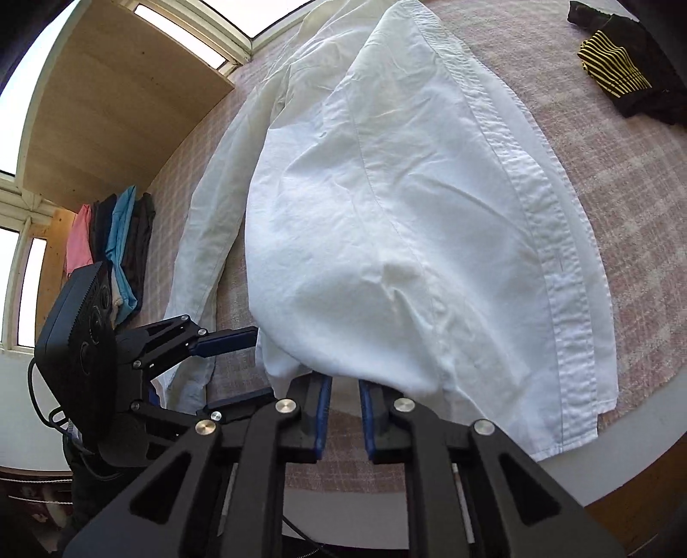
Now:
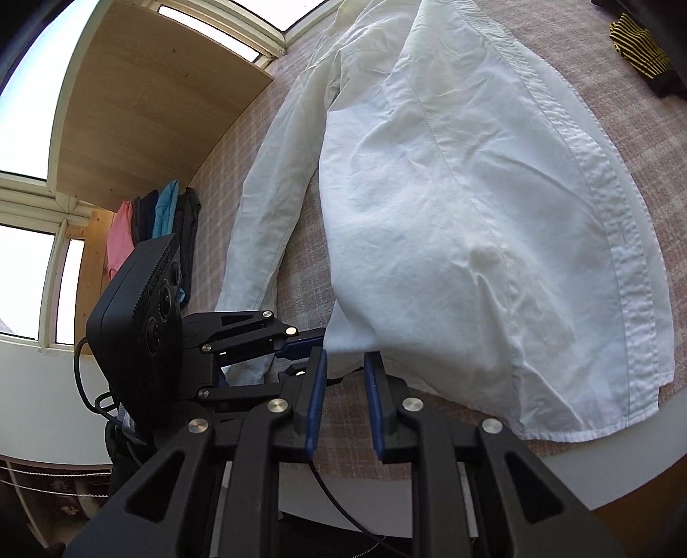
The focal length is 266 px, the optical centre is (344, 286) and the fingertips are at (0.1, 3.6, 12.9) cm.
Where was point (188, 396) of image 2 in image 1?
[123, 409]
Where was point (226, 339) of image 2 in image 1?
[153, 351]
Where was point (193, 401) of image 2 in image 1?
[128, 413]
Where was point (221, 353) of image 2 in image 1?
[150, 365]
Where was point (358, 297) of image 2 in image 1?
[270, 319]
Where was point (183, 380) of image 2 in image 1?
[119, 394]
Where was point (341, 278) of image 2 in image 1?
[255, 302]
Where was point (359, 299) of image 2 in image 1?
[270, 321]
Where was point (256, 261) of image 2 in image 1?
[196, 275]
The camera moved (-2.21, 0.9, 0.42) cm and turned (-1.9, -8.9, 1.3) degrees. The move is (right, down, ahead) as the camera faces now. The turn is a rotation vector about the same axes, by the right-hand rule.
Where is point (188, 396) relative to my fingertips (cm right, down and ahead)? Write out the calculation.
Same point in image 1: (123, 409)
Lens distortion: too large to triangulate
Estimated depth ≈ 11.4 cm
Right of the camera ≈ -8.3 cm
Down from the camera ≈ 5.9 cm
From the fingertips = (right, down, depth) - fingertips = (-8.3, 5.9, 11.4) - (0.1, 3.6, 12.9) = (-8.4, 2.3, -1.5) cm
Between the fingers? no
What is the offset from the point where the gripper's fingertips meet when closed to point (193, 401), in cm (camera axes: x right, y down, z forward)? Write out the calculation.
Same point in image 1: (128, 413)
Lens distortion: too large to triangulate
Estimated depth ≈ 11.3 cm
Right of the camera ≈ -7.9 cm
Down from the camera ≈ 6.0 cm
From the fingertips = (right, down, depth) - fingertips = (-7.9, 6.0, 11.3) - (0.1, 3.6, 12.9) = (-8.0, 2.4, -1.6) cm
Between the fingers? no
